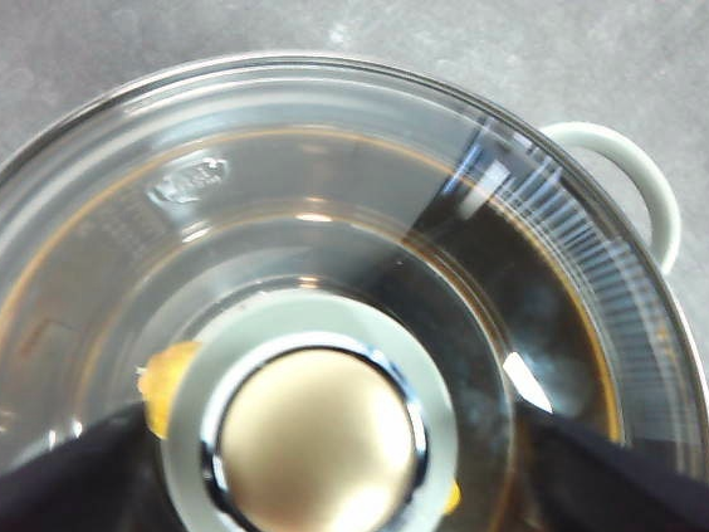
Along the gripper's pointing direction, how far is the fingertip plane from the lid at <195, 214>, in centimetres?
The lid at <195, 214> is 8.0 centimetres ahead.
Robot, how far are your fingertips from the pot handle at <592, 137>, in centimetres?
That's about 15.8 centimetres.
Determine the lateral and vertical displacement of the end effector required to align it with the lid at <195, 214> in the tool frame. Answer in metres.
The alignment correction needed for the lid at <195, 214> in gripper coordinates is 0.047 metres to the left and 0.031 metres up.
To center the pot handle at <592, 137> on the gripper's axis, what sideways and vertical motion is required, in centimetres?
It's 9.9 centimetres to the right and 5.4 centimetres up.
